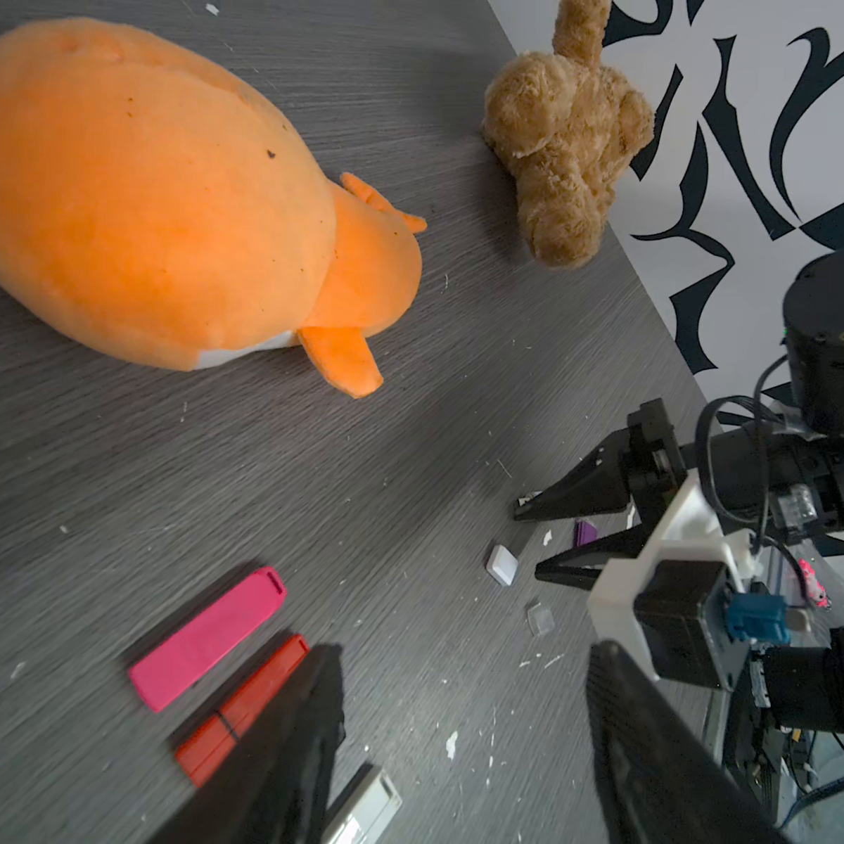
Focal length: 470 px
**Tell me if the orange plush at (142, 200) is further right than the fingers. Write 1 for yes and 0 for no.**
0

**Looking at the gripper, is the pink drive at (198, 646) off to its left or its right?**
Pretty sure it's left.

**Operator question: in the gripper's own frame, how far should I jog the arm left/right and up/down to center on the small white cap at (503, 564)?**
The gripper should go 3 cm right and 12 cm down.

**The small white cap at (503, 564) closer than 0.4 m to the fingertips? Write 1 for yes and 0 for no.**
1

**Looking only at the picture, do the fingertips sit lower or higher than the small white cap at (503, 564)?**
In the picture, the fingertips appear lower than the small white cap at (503, 564).

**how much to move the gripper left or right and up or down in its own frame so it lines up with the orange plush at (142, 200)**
To center the orange plush at (142, 200) on the tool axis, the gripper moves 9 cm left and 8 cm up.

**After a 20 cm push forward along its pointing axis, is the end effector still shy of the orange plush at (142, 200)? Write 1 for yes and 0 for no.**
0

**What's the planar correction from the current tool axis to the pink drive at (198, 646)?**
Aligning the claw with the pink drive at (198, 646) in the gripper's frame takes 10 cm left and 7 cm down.

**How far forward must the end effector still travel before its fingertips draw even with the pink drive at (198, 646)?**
6 cm or so.

